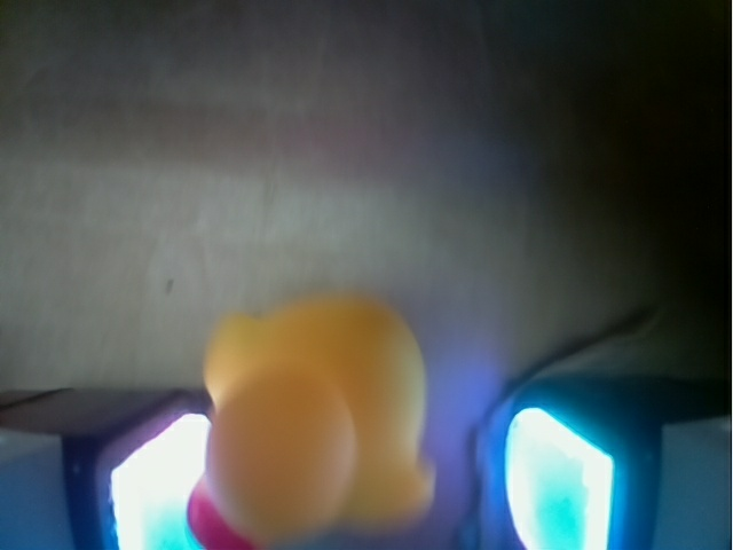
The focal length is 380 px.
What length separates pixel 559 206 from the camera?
0.216ft

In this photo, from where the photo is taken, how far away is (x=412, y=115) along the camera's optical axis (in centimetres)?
6.7

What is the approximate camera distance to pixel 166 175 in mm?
66

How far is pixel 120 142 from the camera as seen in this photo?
6.7 centimetres

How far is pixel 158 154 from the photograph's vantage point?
6.6 cm

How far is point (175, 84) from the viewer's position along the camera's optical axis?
0.220 feet

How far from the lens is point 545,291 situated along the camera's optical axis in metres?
0.065

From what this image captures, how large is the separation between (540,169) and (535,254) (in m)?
0.016

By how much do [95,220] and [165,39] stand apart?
36 millimetres

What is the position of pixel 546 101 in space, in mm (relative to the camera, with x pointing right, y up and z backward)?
(36, 33, -67)

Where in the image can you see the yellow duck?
(314, 418)

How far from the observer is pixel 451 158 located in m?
0.066

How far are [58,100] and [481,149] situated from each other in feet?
0.262

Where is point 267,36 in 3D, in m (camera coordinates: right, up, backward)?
(-0.015, 0.045, -0.067)

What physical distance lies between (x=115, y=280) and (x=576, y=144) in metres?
0.087
